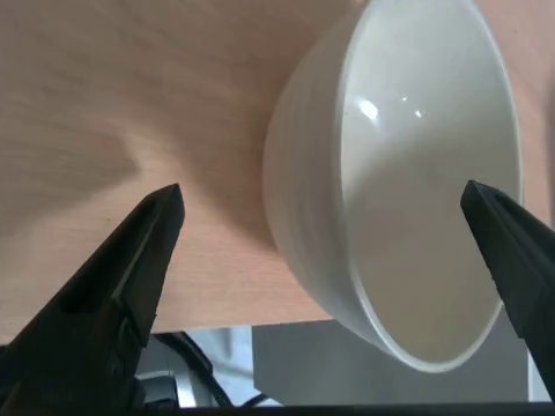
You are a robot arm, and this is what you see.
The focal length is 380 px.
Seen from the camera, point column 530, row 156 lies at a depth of 39.1 cm.
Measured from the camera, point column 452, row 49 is 15.3 cm away.
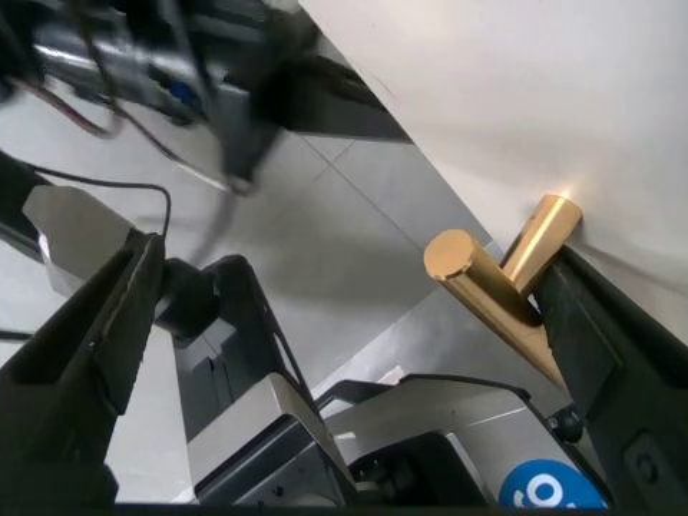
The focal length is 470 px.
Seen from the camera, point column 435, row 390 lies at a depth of 69.8 cm.
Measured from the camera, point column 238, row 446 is 45.6 cm away.
